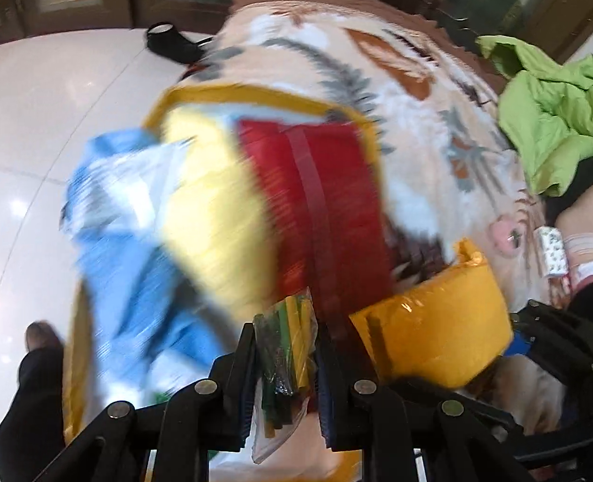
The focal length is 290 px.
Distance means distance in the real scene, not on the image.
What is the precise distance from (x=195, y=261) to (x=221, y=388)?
73mm

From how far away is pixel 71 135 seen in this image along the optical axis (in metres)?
0.637

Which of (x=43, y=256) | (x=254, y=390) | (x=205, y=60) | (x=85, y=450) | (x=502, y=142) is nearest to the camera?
(x=85, y=450)

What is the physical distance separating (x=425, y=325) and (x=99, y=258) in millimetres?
160

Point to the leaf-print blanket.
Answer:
[416,103]

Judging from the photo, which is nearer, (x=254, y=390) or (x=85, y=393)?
(x=254, y=390)

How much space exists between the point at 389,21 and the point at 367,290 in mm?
529

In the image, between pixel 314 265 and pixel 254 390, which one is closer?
pixel 254 390

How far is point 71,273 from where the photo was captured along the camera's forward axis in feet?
1.716

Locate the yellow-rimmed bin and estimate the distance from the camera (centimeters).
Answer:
(260,92), 21.9 centimeters

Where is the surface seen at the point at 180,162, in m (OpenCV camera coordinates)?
(-0.062, -0.043, 0.145)

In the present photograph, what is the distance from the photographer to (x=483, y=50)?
422 mm

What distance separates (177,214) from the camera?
0.132 m

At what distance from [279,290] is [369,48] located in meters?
0.388

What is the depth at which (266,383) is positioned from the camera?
0.099 metres

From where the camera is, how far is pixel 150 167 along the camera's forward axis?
0.142 m

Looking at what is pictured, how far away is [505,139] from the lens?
39.0 centimetres

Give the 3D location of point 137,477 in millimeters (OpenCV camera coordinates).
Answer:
(-39, 58, 45)

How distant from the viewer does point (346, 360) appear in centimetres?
8.9
